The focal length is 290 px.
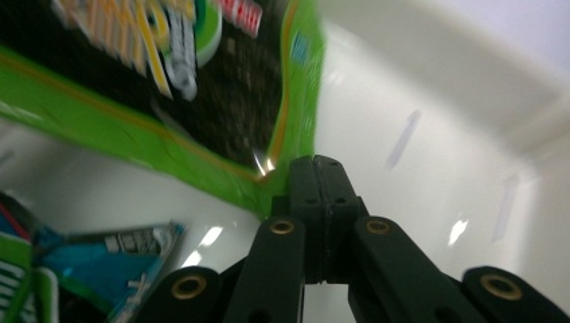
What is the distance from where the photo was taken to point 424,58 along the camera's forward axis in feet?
0.474

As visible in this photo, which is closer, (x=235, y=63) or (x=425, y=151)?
(x=235, y=63)

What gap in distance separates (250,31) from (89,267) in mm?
91

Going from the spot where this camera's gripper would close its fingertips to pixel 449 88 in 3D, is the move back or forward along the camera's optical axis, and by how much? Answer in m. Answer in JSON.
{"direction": "forward", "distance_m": 0.033}

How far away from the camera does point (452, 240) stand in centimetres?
12.0

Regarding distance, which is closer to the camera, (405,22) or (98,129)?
(98,129)

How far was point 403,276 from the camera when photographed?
0.174 ft

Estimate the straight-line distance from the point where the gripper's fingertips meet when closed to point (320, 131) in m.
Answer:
0.025

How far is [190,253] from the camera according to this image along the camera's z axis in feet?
0.291

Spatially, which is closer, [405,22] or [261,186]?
[261,186]

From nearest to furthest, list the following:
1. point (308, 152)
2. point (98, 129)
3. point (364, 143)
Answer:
point (98, 129) < point (308, 152) < point (364, 143)

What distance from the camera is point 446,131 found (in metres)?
0.139

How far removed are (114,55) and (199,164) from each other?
0.122ft

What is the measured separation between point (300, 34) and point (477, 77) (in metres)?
0.097

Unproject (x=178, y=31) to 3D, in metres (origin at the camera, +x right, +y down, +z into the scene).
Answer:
(-0.030, -0.037, 0.082)

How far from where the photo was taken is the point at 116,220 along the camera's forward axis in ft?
0.328

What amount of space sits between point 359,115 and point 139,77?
9.1 centimetres

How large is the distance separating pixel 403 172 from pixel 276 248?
3.38 inches

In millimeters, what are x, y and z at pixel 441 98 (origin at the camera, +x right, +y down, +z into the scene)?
(78, -31, 145)

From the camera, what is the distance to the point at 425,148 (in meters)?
0.133

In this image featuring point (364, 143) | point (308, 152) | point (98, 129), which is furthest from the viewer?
point (364, 143)

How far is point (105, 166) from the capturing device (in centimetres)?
10.6

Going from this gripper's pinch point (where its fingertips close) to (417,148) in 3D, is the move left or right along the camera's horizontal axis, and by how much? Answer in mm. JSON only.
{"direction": "right", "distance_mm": 50}

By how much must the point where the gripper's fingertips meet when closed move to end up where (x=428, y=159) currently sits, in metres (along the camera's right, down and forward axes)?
(0.055, -0.008, 0.018)

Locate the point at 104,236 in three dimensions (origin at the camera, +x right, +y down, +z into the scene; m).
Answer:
(-0.061, 0.025, 0.097)

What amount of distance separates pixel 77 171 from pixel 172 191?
3.4 centimetres

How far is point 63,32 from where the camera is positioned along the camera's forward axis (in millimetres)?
74
